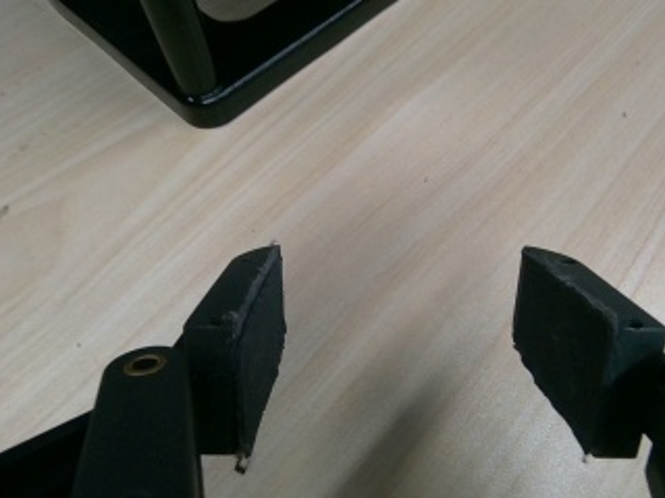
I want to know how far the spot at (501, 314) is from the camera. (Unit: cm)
14.5 cm
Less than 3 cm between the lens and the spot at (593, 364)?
no
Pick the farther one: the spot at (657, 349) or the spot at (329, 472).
the spot at (329, 472)
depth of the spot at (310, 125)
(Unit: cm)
18.4 cm
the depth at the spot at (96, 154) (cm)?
18.3 cm
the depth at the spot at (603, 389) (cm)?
6.8 cm
